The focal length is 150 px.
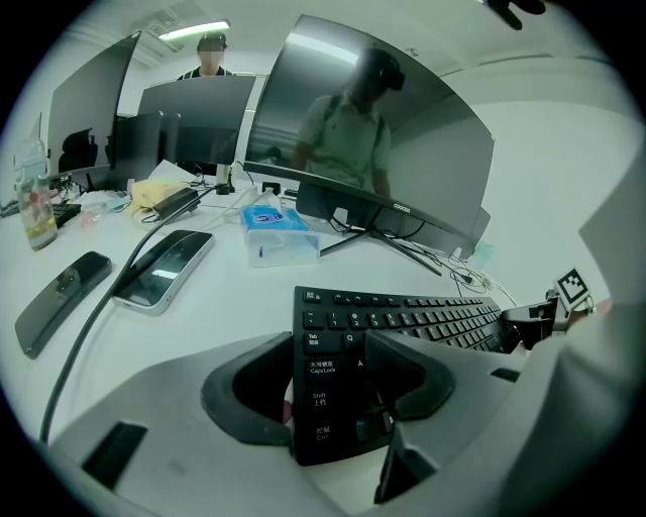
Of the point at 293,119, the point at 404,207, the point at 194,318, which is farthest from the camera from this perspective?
the point at 404,207

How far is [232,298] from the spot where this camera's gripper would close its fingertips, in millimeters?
102

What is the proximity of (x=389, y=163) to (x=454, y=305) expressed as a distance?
25.6cm

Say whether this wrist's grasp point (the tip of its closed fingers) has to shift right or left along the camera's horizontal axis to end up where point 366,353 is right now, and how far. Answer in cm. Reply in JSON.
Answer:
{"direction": "right", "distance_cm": 2.0}

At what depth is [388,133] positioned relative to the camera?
8.67 inches

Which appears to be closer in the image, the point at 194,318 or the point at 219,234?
the point at 194,318

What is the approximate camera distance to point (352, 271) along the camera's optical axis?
0.779ft

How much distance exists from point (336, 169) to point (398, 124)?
0.506ft

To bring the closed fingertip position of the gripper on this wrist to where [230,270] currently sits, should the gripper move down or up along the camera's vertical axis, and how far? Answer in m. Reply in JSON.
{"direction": "up", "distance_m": 0.038}

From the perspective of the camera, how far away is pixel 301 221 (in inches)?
8.19

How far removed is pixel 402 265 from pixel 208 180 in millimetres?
866

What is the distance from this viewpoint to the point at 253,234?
0.16m

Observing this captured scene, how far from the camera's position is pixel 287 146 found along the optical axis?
205mm

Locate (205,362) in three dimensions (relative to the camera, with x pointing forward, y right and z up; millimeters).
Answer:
(46, -49, -43)

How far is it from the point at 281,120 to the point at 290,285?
248 millimetres

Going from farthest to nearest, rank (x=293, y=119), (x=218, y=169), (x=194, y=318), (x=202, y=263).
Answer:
(x=218, y=169), (x=293, y=119), (x=202, y=263), (x=194, y=318)

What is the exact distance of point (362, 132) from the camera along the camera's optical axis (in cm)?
21.5

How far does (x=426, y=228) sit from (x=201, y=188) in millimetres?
805

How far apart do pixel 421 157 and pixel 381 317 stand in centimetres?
32.4

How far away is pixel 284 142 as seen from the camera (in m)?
0.20

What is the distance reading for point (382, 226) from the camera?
1.454ft

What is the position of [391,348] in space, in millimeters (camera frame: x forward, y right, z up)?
(67, 33, -46)

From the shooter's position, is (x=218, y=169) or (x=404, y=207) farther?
(x=218, y=169)

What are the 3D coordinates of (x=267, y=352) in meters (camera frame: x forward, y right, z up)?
(0.065, -0.028, -0.047)

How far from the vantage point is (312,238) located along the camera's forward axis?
20.7 cm

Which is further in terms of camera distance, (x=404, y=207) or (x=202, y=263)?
(x=404, y=207)

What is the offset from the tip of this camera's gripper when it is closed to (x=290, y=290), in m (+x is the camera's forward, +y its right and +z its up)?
(0.056, -0.047, 0.017)
